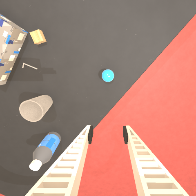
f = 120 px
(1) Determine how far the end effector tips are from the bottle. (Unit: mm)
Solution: 363
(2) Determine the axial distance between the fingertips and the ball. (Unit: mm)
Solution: 272
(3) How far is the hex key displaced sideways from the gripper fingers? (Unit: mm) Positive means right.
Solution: -261
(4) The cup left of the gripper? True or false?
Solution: True.
